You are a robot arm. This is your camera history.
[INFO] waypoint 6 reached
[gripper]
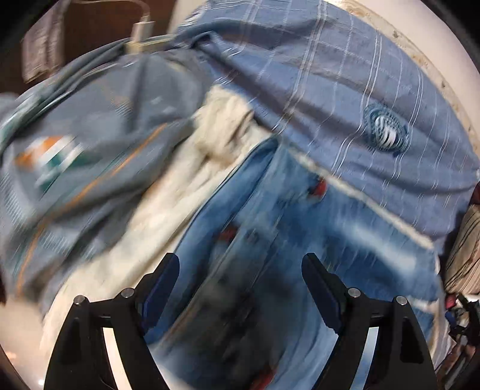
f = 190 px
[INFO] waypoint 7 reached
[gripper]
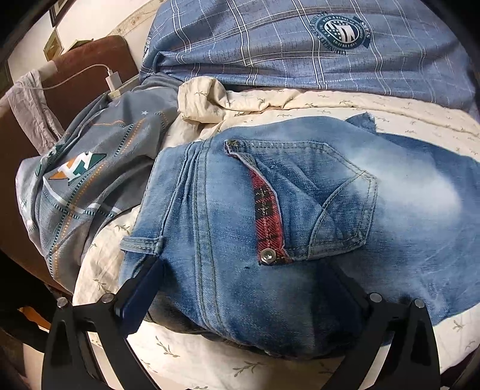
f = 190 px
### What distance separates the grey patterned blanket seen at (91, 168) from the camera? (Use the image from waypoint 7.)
about 21.3 cm

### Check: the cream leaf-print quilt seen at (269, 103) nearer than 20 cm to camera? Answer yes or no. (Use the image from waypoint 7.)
no

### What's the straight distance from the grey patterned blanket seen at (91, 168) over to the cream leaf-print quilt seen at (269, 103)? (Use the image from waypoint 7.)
about 34.1 cm

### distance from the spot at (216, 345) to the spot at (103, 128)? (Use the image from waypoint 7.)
about 40.0 cm

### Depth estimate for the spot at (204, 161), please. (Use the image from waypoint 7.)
about 18.4 cm

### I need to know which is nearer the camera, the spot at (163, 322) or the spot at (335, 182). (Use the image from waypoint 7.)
the spot at (163, 322)

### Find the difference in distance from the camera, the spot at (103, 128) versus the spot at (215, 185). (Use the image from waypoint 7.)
about 11.3 cm

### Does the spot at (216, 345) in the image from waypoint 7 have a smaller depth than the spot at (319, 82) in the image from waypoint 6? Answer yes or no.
yes

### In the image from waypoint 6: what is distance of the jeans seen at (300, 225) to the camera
about 24.7 cm

